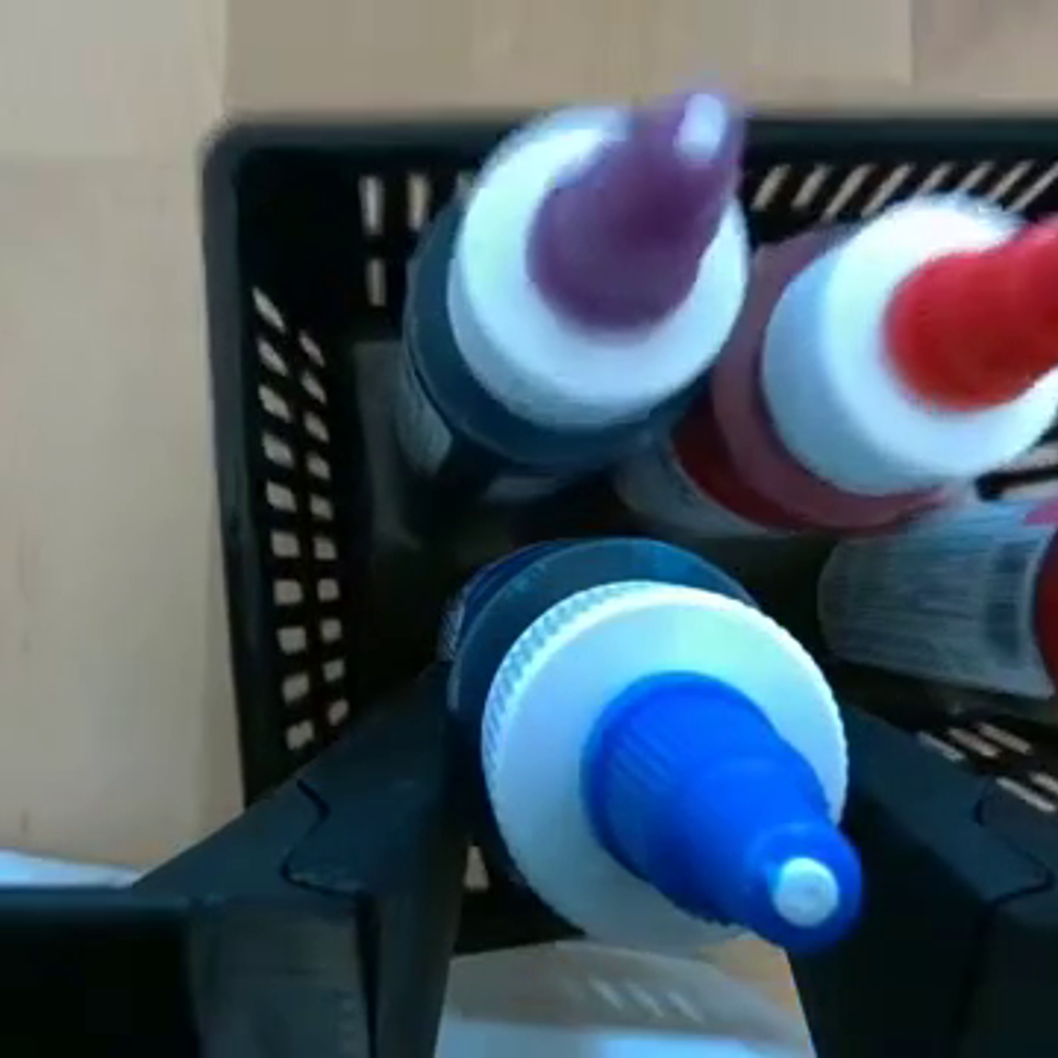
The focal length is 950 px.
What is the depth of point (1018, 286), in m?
0.079
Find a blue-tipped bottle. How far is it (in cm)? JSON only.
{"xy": [662, 771], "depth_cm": 6.1}
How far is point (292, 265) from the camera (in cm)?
14.9
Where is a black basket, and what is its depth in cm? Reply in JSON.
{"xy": [274, 442], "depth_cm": 13.9}
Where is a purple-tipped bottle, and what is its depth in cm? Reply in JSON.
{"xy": [580, 251], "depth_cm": 7.9}
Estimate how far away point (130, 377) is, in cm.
17.4
